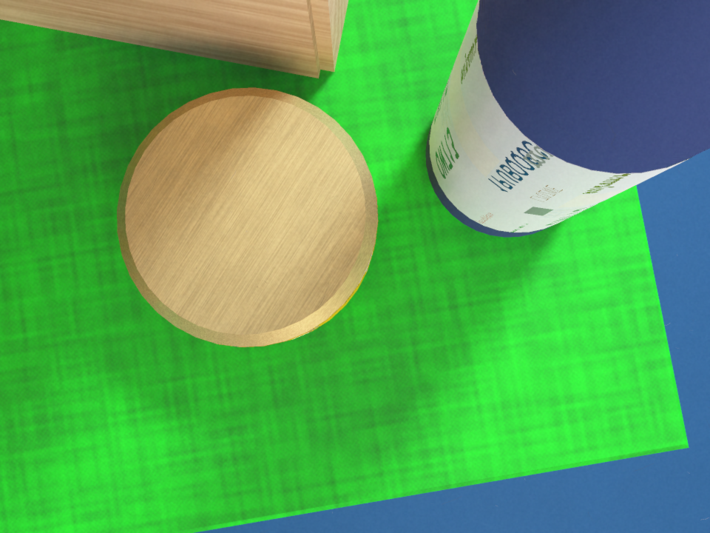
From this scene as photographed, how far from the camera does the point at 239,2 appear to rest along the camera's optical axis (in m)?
0.21

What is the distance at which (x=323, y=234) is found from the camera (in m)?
0.23

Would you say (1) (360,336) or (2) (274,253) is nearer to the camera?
(2) (274,253)

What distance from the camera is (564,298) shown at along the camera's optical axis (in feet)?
0.86

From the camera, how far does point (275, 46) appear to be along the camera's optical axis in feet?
0.80

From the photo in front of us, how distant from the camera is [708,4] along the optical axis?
0.10m

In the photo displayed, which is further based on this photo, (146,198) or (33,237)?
(33,237)

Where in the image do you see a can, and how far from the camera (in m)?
(247, 218), 0.230 m

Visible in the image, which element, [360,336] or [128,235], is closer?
[128,235]

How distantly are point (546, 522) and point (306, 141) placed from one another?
874 millimetres

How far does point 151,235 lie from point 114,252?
4.2 cm

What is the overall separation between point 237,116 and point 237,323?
67mm

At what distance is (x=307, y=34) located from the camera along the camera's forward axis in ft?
0.75

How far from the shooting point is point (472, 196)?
22.2 cm

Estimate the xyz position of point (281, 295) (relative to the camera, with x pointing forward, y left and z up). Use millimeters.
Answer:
(228, 23, -9)

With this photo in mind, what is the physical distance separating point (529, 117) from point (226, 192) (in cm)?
11.6

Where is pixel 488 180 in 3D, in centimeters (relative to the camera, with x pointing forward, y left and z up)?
(19.6, -3.6, 2.3)

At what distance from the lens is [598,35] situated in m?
0.12
